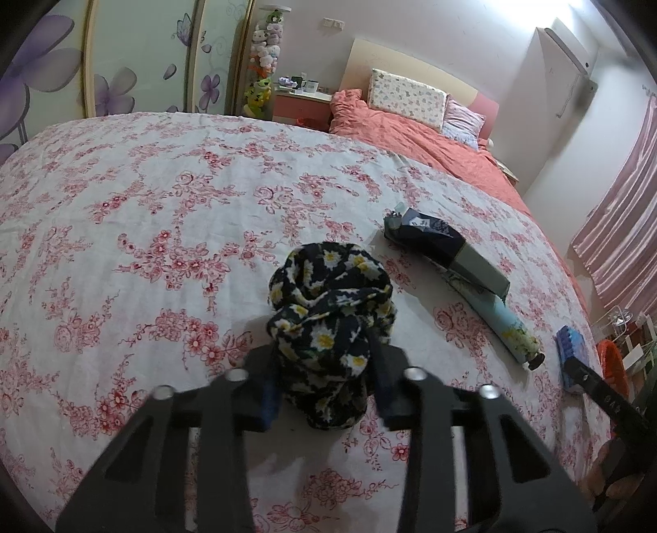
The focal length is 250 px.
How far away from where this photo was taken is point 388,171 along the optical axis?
29.3 cm

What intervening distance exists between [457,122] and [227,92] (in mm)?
1899

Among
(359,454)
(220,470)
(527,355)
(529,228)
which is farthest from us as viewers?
(529,228)

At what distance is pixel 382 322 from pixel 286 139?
0.266 metres

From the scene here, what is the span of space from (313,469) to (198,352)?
7.8cm

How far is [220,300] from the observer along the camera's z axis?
13.1cm

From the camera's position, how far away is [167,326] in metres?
0.111

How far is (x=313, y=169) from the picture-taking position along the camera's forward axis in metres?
0.247

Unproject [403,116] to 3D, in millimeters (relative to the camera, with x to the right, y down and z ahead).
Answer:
(563, -1147, 1593)

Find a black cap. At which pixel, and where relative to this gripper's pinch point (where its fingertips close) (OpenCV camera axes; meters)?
(536, 361), offset (0.168, 0.040, 0.011)

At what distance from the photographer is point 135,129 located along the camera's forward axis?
237 millimetres

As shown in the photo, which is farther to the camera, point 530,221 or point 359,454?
point 530,221

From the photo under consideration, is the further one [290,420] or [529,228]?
[529,228]

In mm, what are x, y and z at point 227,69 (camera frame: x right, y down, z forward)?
(-751, -1489, 1332)

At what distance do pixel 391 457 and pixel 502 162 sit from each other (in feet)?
9.942

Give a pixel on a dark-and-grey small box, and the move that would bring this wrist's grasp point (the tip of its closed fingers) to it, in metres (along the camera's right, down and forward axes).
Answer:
(446, 256), offset (0.086, -0.044, 0.039)

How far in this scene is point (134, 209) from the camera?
0.152 meters

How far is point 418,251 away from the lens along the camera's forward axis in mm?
188

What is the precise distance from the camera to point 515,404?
13.0cm
